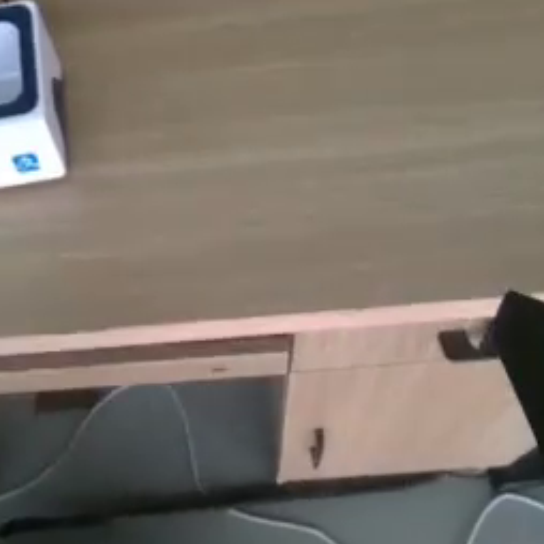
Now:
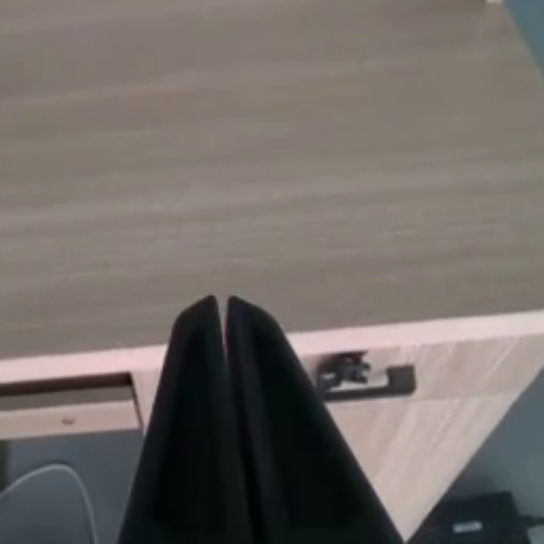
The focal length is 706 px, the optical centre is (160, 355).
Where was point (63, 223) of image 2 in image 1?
[224, 172]
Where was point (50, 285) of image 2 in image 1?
[217, 242]
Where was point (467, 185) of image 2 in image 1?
out of view
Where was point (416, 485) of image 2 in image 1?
hidden
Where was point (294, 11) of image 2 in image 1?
out of view
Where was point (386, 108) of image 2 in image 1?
out of view
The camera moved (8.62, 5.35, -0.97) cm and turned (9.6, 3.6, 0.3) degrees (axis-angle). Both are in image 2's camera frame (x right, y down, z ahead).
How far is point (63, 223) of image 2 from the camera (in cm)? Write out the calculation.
Match in image 1: (224, 172)
Lens distortion: small
With the camera's turn undone = (224, 172) rotated by (-9.6, -3.6, -0.3) degrees = (178, 294)
Shift in x = 178 − 63 = 115 px
Pixels from centre = 178 − 160 = 18 px
Depth = (focal length × move right − pixels from centre × move ahead) ÷ shift = (706 × 8.62 − 18 × (-0.97)) ÷ 115 = (6085.72 − (-17.46)) ÷ 115 = 6103.18 ÷ 115 = 53.1 cm
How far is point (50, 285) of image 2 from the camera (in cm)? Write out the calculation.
Match in image 1: (217, 242)
Lens distortion: small
With the camera's turn undone = (217, 242) rotated by (-9.6, -3.6, -0.3) degrees = (172, 361)
Shift in x = 172 − 50 = 122 px
Pixels from centre = 172 − 160 = 12 px
Depth = (focal length × move right − pixels from centre × move ahead) ÷ shift = (706 × 8.62 − 12 × (-0.97)) ÷ 122 = (6085.72 − (-11.64)) ÷ 122 = 6097.36 ÷ 122 = 50.0 cm
